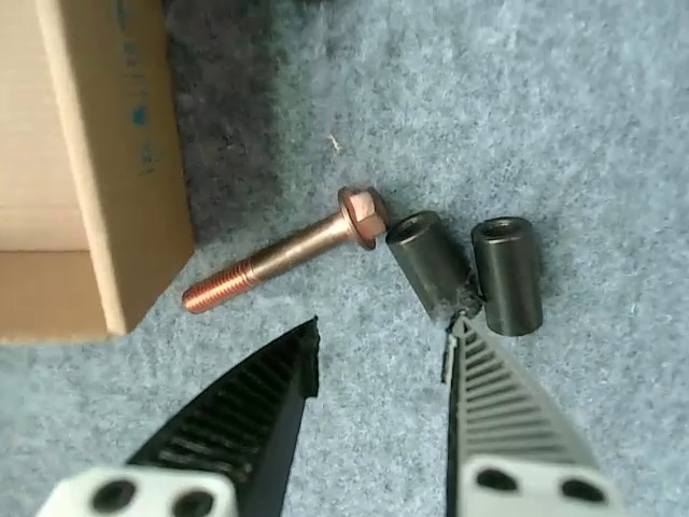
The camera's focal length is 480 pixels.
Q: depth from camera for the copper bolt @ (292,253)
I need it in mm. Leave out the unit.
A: 156
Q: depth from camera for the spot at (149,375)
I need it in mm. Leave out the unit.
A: 185
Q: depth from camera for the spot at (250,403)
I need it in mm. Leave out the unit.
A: 99
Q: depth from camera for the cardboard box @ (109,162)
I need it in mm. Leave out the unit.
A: 109
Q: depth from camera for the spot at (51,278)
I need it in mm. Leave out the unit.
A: 146
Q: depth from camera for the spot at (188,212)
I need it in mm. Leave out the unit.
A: 158
